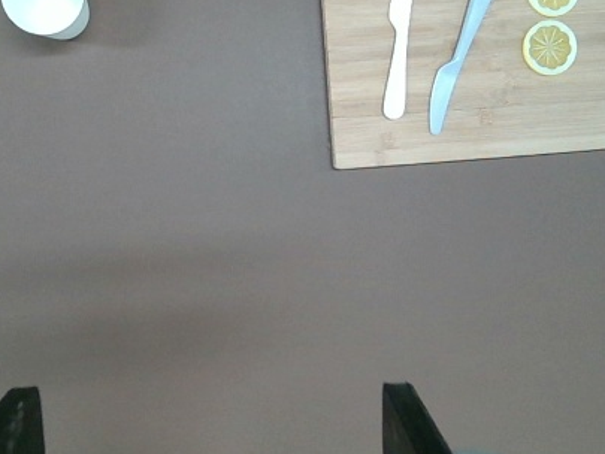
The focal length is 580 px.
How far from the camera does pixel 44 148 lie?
60.0 cm

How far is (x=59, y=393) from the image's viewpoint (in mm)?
636

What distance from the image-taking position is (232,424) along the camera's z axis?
0.662 meters

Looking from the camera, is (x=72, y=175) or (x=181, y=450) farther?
(x=181, y=450)

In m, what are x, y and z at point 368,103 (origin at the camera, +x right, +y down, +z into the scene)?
(0.069, -0.132, 0.617)

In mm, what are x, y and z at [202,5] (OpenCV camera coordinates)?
(-107, -238, 598)

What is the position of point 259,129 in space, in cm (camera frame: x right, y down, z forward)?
(-4.8, -10.7, 62.2)

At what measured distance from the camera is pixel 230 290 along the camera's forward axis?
2.106 ft

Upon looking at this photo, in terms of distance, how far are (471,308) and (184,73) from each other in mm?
411

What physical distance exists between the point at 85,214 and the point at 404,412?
1.793 ft

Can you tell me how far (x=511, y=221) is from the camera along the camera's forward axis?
2.184 ft

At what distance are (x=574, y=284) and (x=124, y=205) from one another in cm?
51.0

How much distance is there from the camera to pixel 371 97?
0.616 metres

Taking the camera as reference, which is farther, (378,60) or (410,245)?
(410,245)

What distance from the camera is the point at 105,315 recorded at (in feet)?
2.069

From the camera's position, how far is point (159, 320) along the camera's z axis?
0.638 metres

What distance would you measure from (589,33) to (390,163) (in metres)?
0.257

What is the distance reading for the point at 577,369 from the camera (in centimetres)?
69.7

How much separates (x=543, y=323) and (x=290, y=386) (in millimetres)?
293

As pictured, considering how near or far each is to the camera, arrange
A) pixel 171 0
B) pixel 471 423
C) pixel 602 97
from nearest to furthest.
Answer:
pixel 171 0 → pixel 602 97 → pixel 471 423

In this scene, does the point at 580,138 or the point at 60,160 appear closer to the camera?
the point at 60,160

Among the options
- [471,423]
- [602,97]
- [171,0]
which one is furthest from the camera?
[471,423]

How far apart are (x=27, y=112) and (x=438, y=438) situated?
593 millimetres
